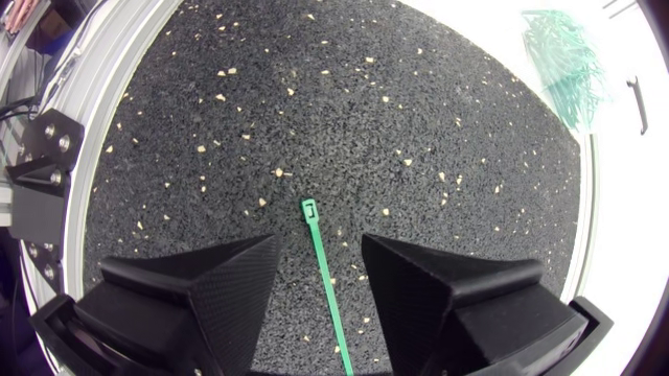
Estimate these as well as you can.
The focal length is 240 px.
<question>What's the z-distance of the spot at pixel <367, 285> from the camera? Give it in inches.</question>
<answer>about 6.0 inches</answer>
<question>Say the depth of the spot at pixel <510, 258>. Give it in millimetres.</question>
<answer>about 172 millimetres</answer>
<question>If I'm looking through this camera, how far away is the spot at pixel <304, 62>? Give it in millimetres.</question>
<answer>about 163 millimetres</answer>
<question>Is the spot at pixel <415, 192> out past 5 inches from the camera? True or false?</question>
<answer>true</answer>
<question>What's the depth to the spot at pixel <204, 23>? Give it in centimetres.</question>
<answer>about 15.6 centimetres</answer>
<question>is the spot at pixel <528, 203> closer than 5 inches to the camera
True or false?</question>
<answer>false</answer>
